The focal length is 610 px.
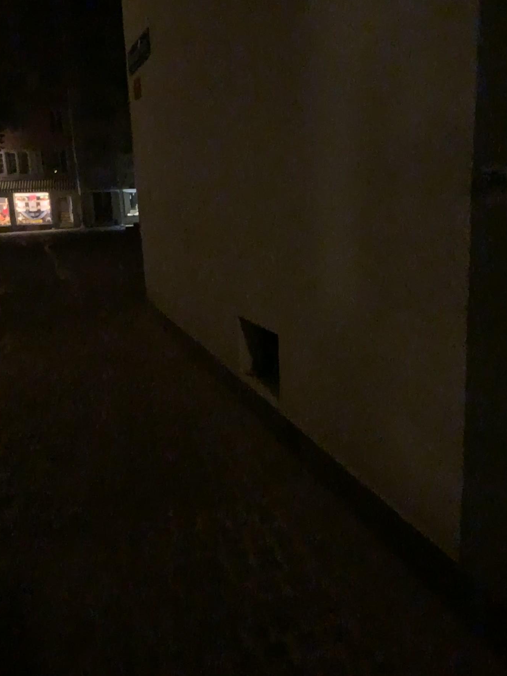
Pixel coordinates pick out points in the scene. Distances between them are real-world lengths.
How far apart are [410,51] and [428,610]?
181 centimetres

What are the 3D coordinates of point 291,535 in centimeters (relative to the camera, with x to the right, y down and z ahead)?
(15, 79, 245)

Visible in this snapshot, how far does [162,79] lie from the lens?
4825 millimetres

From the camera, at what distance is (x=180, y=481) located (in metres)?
2.93

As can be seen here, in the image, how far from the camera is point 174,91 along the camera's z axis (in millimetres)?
4531

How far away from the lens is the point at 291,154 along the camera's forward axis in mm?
2780

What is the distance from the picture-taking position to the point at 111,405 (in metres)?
3.94

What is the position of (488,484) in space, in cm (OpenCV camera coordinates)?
(69, 43, 180)

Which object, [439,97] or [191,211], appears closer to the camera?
[439,97]

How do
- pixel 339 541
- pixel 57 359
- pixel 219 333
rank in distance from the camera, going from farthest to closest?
pixel 57 359 > pixel 219 333 > pixel 339 541

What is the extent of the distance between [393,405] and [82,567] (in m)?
1.32

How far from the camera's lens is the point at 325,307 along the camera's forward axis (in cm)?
266

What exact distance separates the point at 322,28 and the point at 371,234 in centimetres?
86

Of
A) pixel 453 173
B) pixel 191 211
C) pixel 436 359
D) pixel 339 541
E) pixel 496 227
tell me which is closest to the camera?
pixel 496 227

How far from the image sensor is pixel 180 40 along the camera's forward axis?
4.24 metres

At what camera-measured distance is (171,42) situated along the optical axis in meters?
4.45

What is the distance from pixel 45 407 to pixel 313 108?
2566 mm

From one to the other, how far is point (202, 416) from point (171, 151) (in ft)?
7.50

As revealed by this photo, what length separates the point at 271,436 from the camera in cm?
337

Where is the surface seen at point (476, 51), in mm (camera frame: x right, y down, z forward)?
(597, -767, 1611)

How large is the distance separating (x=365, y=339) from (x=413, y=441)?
0.45 metres

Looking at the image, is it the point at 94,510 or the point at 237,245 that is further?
the point at 237,245

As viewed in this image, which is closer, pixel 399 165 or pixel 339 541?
pixel 399 165
